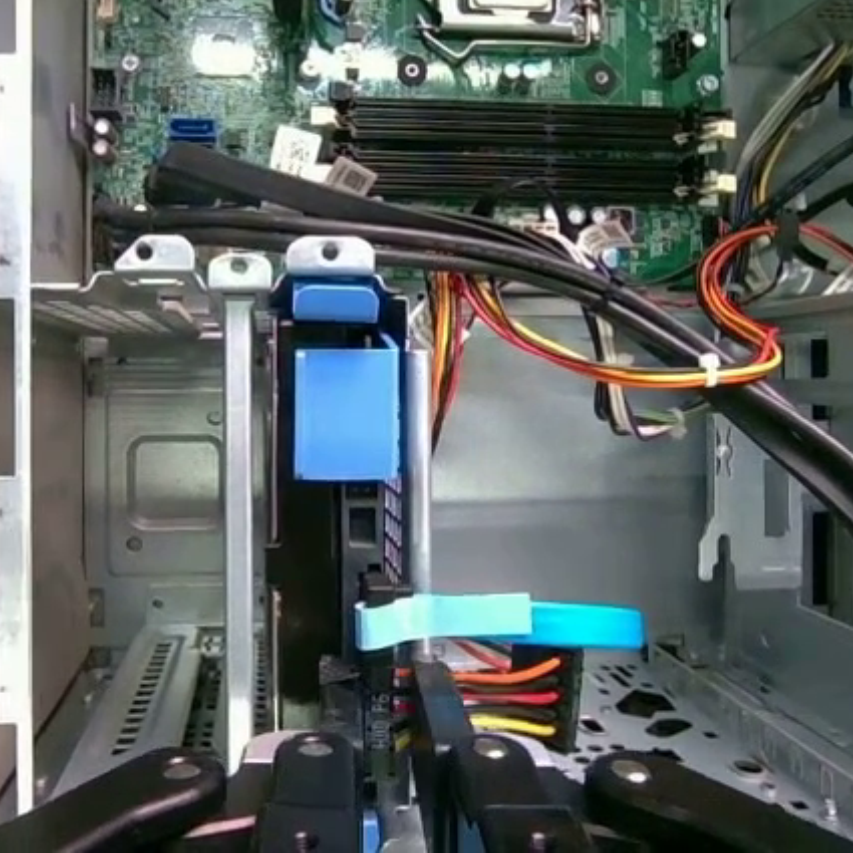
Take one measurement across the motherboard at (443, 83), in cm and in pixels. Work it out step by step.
Actual size ≈ 24.4 cm
Endpoints: (91, 83), (719, 83)
Apparent size = 719 − 91 = 628 px
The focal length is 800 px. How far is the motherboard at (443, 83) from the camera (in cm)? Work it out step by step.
Distance = focal length × actual size ÷ apparent size = 800 × 24.4 ÷ 628 = 31.1 cm
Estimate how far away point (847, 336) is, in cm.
25.0
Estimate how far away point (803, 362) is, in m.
0.272
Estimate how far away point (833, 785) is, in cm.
21.0
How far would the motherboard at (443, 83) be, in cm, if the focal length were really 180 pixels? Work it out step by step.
Distance = focal length × actual size ÷ apparent size = 180 × 24.4 ÷ 628 = 7.0 cm
